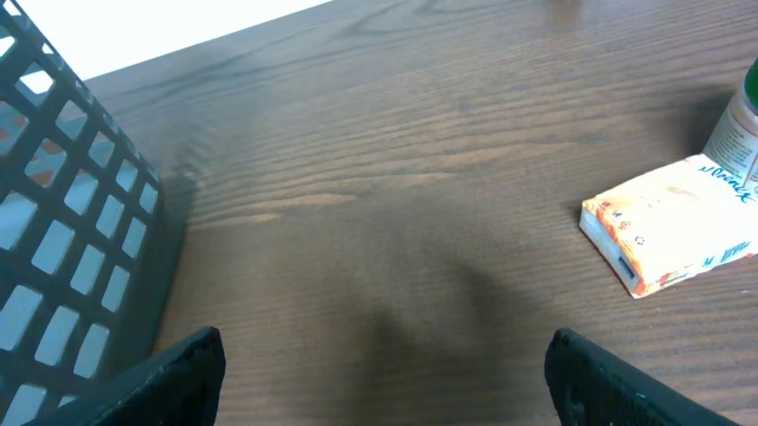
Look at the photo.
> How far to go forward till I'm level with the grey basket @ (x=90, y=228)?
For the fingertips to be even with the grey basket @ (x=90, y=228), the arm must advance 4.5 inches.
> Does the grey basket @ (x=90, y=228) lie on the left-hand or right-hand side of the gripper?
The grey basket @ (x=90, y=228) lies to the gripper's left.
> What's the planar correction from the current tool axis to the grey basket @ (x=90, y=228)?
The alignment correction needed for the grey basket @ (x=90, y=228) in gripper coordinates is 6.3 inches left and 1.1 inches down.
